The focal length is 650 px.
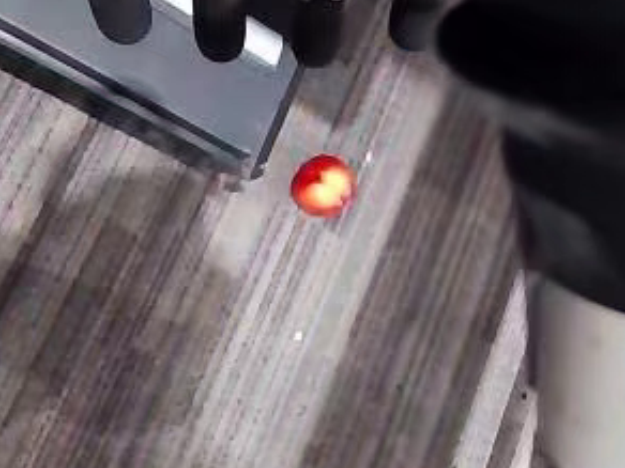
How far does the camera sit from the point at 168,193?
0.581 m

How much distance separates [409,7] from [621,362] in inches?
4.05

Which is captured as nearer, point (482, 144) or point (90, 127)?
point (90, 127)

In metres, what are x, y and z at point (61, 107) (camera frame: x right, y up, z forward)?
(-0.216, 0.109, 0.547)

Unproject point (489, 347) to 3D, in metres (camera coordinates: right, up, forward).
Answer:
(0.187, -0.119, 0.705)

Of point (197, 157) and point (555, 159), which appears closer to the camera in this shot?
point (555, 159)

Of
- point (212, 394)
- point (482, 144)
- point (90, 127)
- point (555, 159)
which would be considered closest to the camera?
point (555, 159)

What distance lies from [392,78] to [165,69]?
0.301 meters

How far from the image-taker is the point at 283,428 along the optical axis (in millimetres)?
621

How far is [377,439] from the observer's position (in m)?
0.656

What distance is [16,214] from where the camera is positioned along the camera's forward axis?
0.534m

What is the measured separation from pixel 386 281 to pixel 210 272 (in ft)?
0.592

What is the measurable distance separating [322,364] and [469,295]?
0.180m

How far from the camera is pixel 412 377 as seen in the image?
67.0cm

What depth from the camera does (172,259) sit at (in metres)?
0.582

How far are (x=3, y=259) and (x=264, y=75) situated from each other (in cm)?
26.5

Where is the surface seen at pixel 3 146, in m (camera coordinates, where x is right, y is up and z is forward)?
(-0.257, 0.073, 0.530)

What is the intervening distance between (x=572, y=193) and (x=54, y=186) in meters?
0.535

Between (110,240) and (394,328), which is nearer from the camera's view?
(110,240)

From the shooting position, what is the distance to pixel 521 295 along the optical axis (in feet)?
2.375

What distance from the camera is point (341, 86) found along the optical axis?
647 millimetres

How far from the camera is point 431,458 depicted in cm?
67.7

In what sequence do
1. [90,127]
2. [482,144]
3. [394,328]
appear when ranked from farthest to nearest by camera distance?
[482,144] > [394,328] > [90,127]
